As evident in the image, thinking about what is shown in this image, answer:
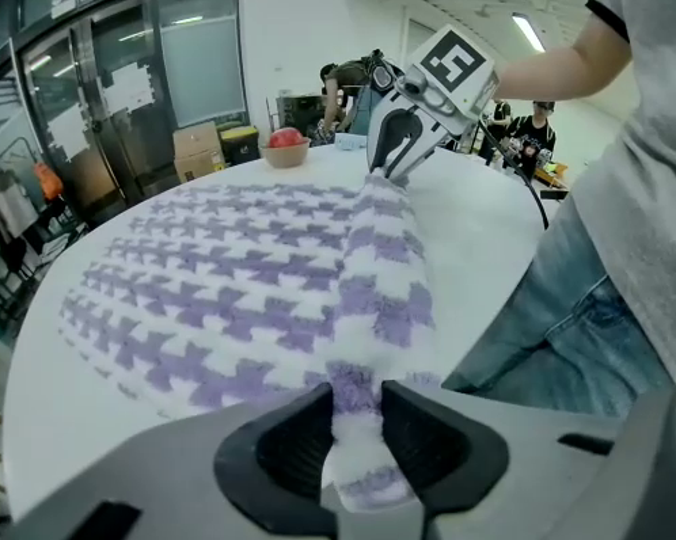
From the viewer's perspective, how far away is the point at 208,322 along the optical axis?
15.8 cm

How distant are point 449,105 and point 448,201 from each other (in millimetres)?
186

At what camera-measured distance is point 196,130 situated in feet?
8.896

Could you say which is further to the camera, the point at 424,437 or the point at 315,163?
the point at 315,163

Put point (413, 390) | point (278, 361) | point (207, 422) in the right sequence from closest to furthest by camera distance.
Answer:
point (207, 422)
point (413, 390)
point (278, 361)

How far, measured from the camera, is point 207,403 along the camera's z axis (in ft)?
0.399

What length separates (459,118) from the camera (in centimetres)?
18.7

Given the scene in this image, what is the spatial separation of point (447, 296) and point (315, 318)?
12.6 cm

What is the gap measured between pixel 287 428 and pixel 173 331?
14.9 cm

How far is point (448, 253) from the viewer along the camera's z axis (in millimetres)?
231

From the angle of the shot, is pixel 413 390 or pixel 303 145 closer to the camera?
pixel 413 390

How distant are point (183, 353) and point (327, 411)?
122 mm

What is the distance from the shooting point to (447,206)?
0.323 metres

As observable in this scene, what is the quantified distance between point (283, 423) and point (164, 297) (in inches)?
7.55

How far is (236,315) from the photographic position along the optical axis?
0.530 ft

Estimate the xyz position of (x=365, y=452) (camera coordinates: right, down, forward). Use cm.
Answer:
(1.4, 10.1, 8.9)

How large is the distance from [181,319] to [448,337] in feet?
0.757

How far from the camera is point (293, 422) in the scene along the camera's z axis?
6.8 cm

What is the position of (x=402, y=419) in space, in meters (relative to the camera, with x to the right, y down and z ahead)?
(0.029, 0.069, 0.079)

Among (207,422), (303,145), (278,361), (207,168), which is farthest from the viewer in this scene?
(207,168)

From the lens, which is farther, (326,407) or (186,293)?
(186,293)

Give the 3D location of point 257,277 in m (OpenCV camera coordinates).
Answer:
(-0.078, 0.007, 0.194)

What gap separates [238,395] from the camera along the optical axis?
0.407 feet
